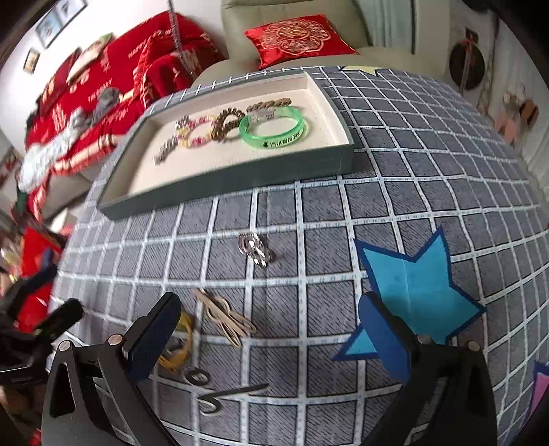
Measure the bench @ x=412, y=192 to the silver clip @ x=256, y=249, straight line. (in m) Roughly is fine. 0.15
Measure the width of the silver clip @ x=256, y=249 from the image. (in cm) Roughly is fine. 2
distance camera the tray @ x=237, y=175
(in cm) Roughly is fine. 18
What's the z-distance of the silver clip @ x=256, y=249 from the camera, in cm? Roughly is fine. 16
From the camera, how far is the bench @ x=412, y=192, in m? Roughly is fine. 0.16
